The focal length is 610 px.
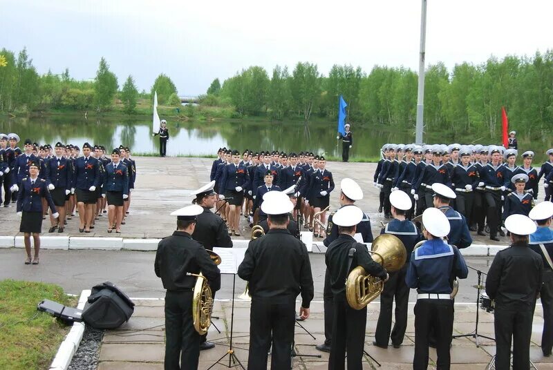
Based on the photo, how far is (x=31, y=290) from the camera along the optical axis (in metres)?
8.77

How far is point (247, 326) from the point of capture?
27.4 ft

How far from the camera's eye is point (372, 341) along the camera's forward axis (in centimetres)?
795

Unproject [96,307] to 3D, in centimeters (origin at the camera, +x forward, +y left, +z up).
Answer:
(791, 235, -160)

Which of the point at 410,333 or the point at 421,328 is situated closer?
the point at 421,328

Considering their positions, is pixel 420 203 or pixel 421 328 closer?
pixel 421 328

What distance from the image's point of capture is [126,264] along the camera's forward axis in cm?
1169

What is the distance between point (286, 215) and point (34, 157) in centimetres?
1094

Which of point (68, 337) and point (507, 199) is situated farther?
point (507, 199)

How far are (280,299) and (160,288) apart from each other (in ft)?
15.5

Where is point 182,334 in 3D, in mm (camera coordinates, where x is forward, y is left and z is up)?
(6168, 959, -1522)

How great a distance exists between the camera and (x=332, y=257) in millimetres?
6355

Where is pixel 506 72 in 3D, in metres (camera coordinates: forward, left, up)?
(75.25, -28.51, 14.02)

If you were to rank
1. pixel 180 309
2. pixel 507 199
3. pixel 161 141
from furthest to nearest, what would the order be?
1. pixel 161 141
2. pixel 507 199
3. pixel 180 309

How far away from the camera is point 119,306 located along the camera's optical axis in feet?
26.2

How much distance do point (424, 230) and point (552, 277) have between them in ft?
7.31

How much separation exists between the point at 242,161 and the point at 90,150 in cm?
366

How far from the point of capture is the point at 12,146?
1711 centimetres

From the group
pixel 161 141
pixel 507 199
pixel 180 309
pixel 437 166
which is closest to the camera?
pixel 180 309

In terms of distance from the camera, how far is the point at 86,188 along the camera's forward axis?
13.8 meters

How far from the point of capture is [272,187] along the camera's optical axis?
12.9 metres

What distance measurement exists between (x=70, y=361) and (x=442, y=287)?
4.20 m

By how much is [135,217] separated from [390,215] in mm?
7001
